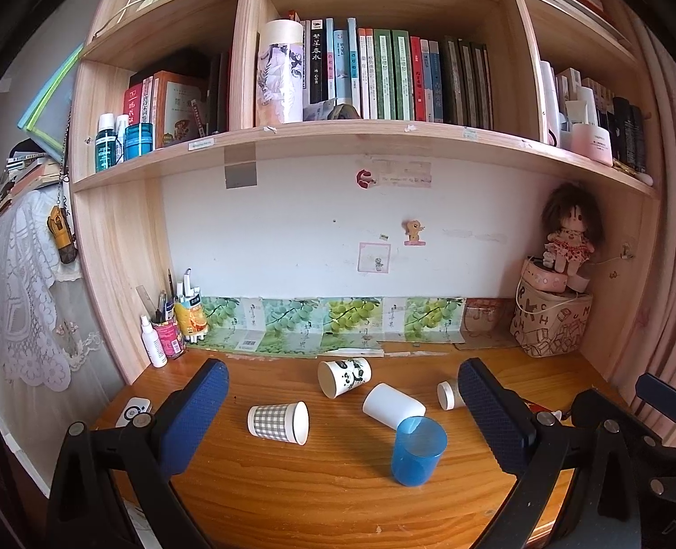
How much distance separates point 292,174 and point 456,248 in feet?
1.361

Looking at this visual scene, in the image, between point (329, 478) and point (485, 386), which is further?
point (329, 478)

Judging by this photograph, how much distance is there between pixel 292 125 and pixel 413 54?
0.922ft

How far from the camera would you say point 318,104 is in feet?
1.060

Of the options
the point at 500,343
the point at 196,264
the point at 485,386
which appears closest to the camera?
the point at 485,386

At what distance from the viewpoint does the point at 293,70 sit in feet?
0.919

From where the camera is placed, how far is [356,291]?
0.662 m

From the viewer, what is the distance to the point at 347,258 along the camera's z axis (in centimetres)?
63.6

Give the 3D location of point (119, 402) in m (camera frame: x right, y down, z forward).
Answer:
(-0.475, 0.273, 0.405)

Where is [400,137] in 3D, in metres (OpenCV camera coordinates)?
(0.076, -0.166, 0.300)

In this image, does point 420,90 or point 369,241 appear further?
point 369,241

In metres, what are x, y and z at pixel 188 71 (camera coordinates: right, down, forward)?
(-0.338, -0.462, 0.427)

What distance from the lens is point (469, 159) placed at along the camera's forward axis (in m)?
0.505

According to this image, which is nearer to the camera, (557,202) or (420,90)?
(420,90)

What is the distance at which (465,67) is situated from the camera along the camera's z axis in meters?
0.338

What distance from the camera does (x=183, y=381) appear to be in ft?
1.667

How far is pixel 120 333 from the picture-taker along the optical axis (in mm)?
457

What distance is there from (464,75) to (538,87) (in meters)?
0.162

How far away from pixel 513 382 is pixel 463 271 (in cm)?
29.4

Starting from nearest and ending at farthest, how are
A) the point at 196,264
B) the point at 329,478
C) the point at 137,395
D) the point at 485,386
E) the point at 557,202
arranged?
the point at 485,386
the point at 329,478
the point at 137,395
the point at 557,202
the point at 196,264

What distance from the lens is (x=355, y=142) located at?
361mm

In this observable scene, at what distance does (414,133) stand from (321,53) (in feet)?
0.818

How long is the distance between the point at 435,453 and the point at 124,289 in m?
0.655
